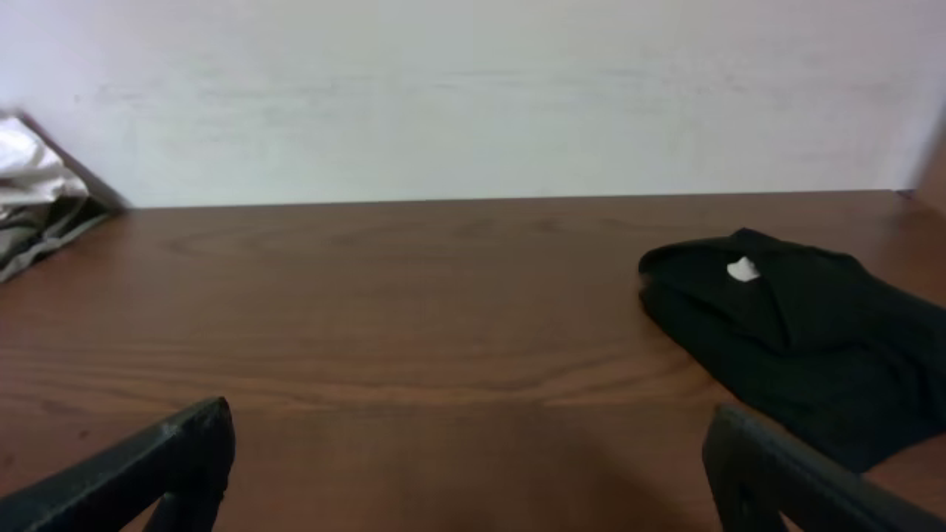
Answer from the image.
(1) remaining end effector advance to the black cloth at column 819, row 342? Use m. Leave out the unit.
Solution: 0.171
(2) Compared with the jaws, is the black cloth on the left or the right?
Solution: right
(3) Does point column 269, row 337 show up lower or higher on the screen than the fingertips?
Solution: higher
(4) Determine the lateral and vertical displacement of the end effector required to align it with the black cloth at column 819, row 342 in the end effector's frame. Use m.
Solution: right: 0.211, then down: 0.091
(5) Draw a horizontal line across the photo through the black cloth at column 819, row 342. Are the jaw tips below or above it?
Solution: below
